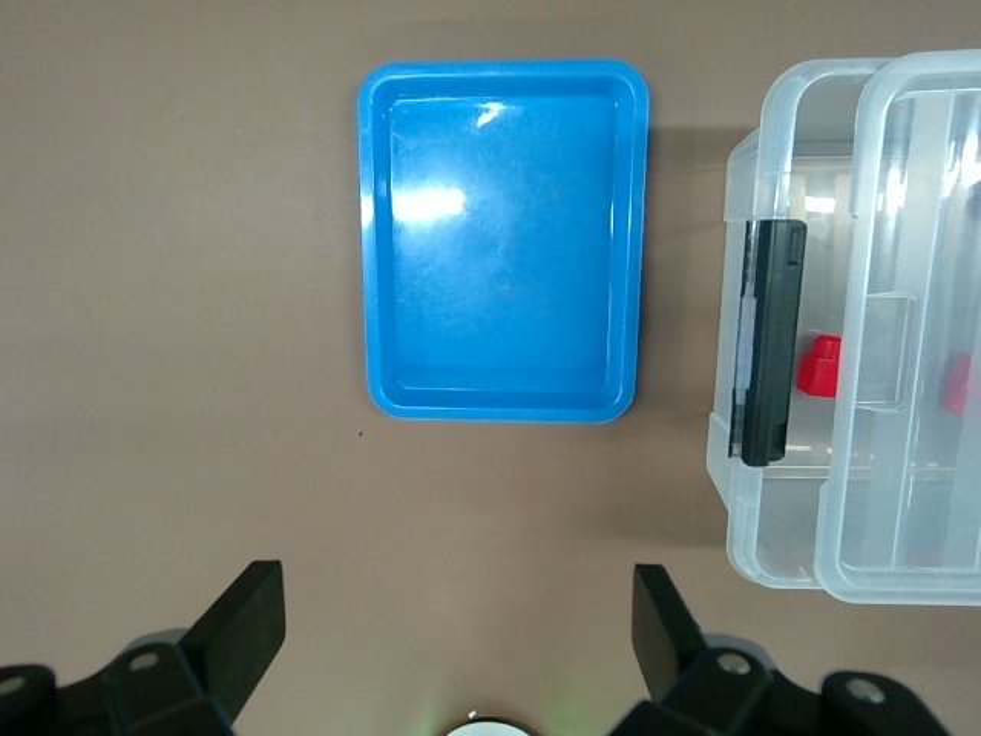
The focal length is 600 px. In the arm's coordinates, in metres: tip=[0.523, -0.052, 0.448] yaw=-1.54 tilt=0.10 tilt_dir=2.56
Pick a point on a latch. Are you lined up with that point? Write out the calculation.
Latch: pixel (771, 339)
Where the gripper would land: (511, 359)
Gap right in the image: about 0.191 m
Gap up in the image: about 0.038 m
Image right, in the arm's axes = (cos(yaw), sin(yaw)) = (cos(-1.54), sin(-1.54)) = (0.031, -1.000)
Image up, in the arm's axes = (-sin(yaw), cos(yaw)) = (1.000, 0.031)
Move = gap right * image right + gap up * image up = 0.191 * (0.031, -1.000) + 0.038 * (1.000, 0.031) = (0.044, -0.190) m
New position = tip + move = (0.523, -0.052) + (0.044, -0.190) = (0.567, -0.242) m
Distance to move = sqrt(0.044^2 + (-0.190)^2) = 0.195 m
Lined up (within 0.02 m)? 0.195 >= 0.02, so no
